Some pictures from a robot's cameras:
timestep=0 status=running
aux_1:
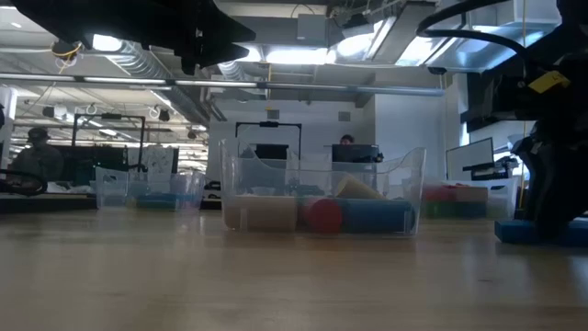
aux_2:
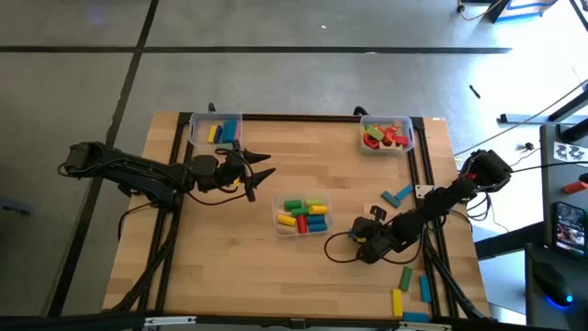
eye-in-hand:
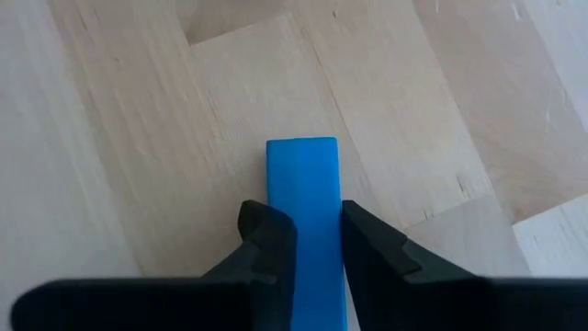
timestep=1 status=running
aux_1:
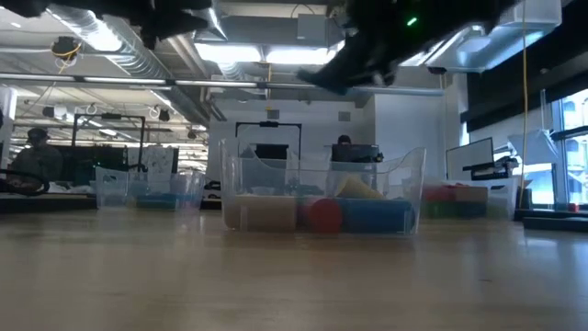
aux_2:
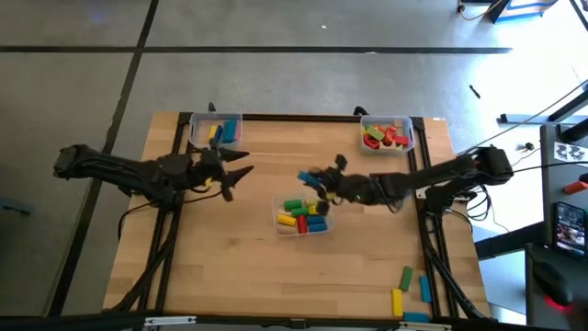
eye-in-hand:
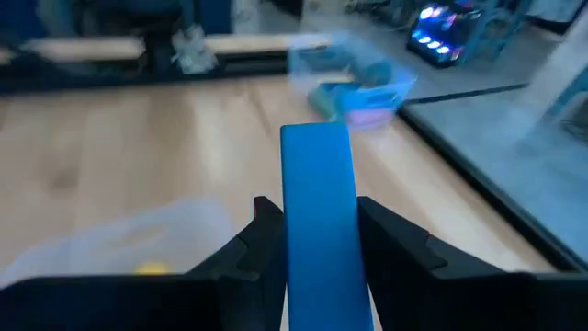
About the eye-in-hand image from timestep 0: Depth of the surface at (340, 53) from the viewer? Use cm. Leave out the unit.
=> 12.2
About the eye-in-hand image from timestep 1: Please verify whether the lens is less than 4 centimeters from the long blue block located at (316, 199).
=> no
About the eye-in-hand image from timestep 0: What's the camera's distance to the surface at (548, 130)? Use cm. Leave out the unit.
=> 12.2
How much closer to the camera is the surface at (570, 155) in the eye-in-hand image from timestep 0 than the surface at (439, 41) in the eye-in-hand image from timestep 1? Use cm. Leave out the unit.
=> 278.2
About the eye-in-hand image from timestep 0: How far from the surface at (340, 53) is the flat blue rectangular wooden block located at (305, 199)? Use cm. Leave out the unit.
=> 6.4
